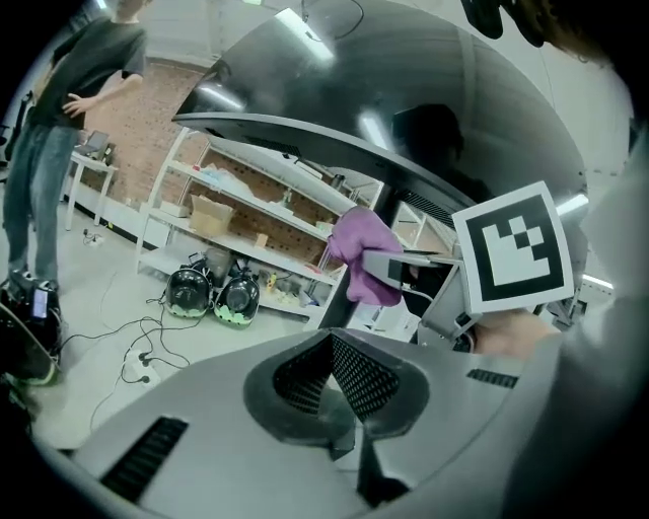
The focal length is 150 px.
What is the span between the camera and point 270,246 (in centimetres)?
195.6

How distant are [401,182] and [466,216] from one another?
11.5cm

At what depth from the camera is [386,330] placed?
8.180ft

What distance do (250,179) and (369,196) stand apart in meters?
1.660

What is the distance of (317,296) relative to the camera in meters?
2.301

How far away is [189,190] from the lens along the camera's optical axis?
1362 mm

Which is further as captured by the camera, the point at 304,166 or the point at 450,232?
the point at 450,232

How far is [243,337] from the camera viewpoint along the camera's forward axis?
103.8 centimetres

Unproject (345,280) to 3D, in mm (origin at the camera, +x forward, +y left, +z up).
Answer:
(270, -35, -44)

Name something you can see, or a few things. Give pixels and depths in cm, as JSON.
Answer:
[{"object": "cloth", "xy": [357, 231], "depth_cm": 19.2}]

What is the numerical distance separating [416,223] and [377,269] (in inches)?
100.64

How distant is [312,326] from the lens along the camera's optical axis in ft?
4.431

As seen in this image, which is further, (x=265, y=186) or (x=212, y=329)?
(x=265, y=186)

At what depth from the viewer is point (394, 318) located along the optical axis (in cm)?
250.1

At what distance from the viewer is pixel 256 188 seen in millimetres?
1718

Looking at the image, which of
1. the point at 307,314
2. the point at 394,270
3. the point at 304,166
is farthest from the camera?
the point at 307,314

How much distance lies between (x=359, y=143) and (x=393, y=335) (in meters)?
3.092

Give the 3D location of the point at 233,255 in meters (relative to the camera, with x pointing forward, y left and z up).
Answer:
(1.547, 1.020, -0.002)
